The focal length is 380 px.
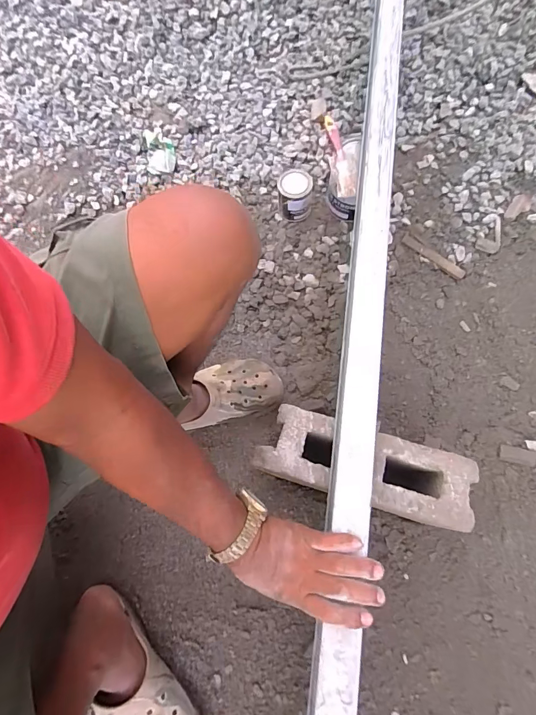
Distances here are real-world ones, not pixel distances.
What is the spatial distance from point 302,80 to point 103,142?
1.770ft

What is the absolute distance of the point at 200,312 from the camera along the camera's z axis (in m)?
0.369

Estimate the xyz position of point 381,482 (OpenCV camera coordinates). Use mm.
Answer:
(154, 170, 520)

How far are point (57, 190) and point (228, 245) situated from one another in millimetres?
785

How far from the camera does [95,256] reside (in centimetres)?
34.7

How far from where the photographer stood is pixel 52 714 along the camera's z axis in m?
0.464

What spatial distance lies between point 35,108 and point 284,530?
1188 millimetres

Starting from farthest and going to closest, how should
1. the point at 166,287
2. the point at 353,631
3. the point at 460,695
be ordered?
the point at 460,695, the point at 353,631, the point at 166,287

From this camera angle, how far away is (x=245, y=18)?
1.071 meters

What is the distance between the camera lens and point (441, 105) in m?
0.933

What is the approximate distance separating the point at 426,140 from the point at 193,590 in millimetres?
1072

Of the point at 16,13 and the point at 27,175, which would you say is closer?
the point at 27,175

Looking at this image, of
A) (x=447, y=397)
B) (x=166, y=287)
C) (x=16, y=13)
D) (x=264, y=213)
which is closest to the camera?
(x=166, y=287)

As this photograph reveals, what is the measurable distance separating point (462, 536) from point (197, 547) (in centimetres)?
45.8

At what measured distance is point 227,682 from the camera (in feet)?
1.966

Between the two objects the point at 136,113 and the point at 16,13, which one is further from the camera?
the point at 16,13

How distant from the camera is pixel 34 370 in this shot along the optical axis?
0.226 meters

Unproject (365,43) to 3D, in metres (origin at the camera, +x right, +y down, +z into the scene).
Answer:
(0.250, -0.802, 0.982)

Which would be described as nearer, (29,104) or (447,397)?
(447,397)

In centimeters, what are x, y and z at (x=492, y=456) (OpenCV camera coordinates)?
(41.6, 18.3, 71.0)

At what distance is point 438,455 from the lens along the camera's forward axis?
1.752ft

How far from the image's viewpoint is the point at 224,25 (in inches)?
42.60

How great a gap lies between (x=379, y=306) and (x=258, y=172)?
1.846ft
